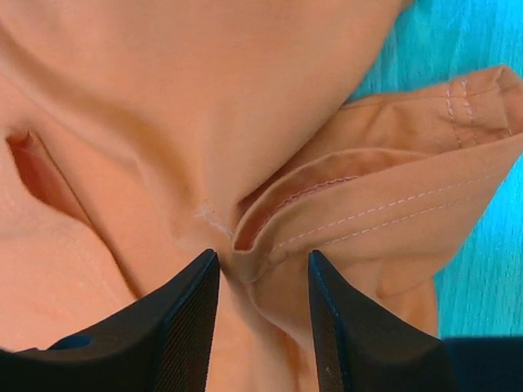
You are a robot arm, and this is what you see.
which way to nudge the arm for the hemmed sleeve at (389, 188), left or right Right
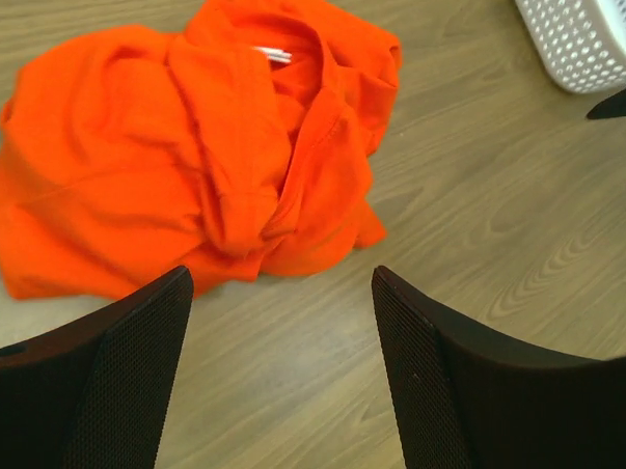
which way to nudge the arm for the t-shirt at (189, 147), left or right Left
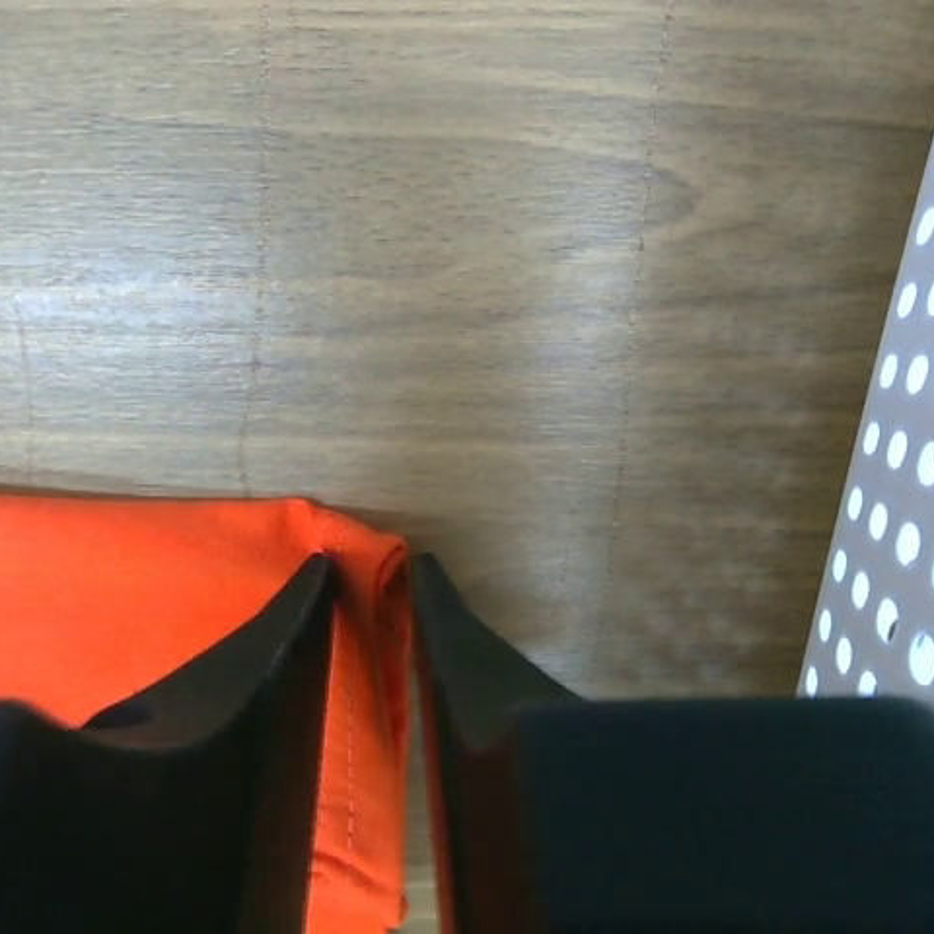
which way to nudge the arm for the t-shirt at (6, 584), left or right Left
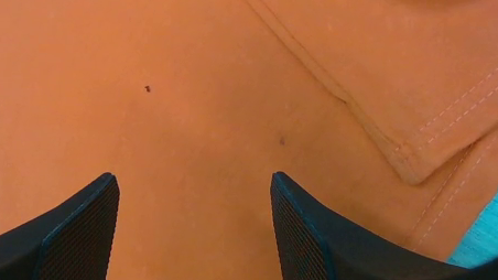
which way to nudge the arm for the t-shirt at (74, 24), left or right Left
